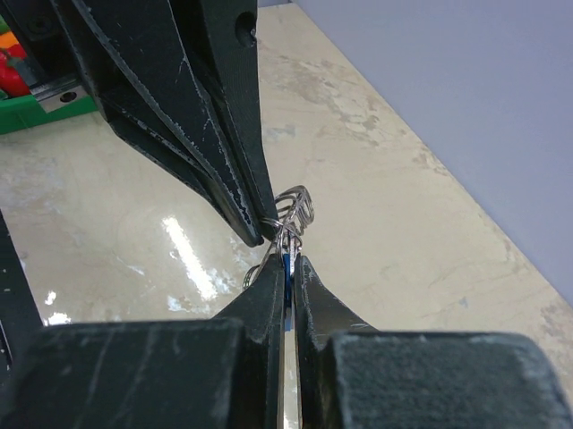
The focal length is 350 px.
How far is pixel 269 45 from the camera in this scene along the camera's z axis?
76.0 centimetres

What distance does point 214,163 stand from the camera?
4.56 inches

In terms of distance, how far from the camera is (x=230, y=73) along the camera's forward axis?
0.345ft

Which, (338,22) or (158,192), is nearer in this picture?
(158,192)

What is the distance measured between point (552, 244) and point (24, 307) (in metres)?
0.783

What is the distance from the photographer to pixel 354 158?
0.653 metres

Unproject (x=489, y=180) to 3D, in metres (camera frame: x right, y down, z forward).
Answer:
(0.357, -0.071, 0.638)

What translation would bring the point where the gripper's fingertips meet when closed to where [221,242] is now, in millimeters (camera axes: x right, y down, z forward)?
(-104, 15, 367)

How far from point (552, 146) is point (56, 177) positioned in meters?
0.745

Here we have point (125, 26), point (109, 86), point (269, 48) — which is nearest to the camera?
point (125, 26)

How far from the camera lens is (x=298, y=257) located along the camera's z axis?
0.445 feet

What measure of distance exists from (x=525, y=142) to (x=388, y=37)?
0.331 meters

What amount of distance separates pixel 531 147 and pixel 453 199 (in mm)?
151

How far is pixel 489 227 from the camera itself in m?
0.643

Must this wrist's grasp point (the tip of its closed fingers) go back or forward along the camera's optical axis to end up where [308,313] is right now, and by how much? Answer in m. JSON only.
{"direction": "back", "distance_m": 0.065}

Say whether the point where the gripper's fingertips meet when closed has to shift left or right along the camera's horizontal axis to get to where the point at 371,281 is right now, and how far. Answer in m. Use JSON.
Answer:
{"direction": "right", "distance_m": 0.120}

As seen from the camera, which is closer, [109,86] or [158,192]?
[109,86]

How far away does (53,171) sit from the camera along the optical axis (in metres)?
0.511

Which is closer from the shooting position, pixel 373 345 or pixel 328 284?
pixel 373 345

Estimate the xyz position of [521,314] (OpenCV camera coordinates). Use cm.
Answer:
(37.2, 15.4, 56.8)

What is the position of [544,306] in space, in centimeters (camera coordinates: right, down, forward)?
(42.3, 14.6, 58.6)

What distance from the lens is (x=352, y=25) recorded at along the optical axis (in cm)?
75.5

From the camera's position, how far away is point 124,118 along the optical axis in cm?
14.0

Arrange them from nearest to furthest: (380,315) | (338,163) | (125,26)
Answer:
(125,26) → (380,315) → (338,163)

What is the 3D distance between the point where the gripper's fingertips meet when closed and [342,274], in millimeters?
397

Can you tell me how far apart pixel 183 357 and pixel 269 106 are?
0.678 m

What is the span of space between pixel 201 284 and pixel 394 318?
28.2cm
